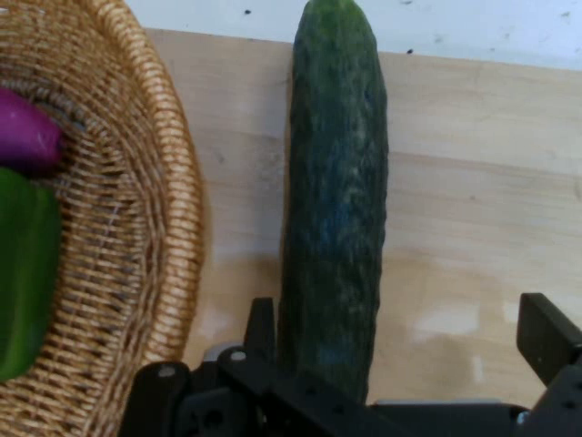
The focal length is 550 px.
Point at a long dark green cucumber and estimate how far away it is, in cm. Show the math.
Pixel: (336, 200)
Endpoints: (288, 198), (386, 203)
Size in pixels = √((386 - 288)² + (203 - 198)²) = 98 px
True size ≈ 3.5 cm
Depth = focal length · true size / size in pixels = 550 · 3.5 / 98 = 19.6 cm
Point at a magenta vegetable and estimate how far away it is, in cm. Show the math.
Pixel: (26, 140)
Endpoints: (31, 104), (31, 170)
Size in pixels = 170 - 104 = 66 px
True size ≈ 2.7 cm
Depth = focal length · true size / size in pixels = 550 · 2.7 / 66 = 22.5 cm
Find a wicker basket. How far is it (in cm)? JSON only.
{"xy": [136, 228], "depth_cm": 24.4}
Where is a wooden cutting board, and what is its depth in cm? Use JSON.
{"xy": [473, 181], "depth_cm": 23.3}
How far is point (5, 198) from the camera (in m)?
0.199
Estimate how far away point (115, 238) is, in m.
0.244
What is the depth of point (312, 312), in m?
0.183
